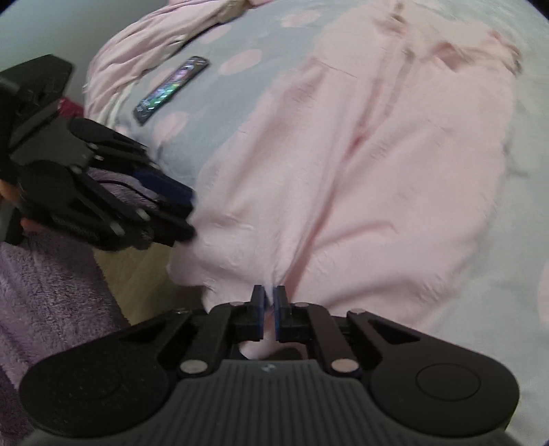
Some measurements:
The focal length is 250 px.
From where the picture was taken, the phone at (171, 89) is about 35.4 centimeters away.
Comparing how far point (462, 100) and point (89, 235) are from the camera, the nearer is point (89, 235).
The range from the camera to point (299, 336) is 8.9 centimeters.
The image puts the pink garment at (360, 171) at a depth of 18.7 centimeters.
Of point (385, 195) and point (304, 307), nearest the camera position is point (304, 307).
Looking at point (95, 103) and point (267, 69), the camera sits closer to point (267, 69).
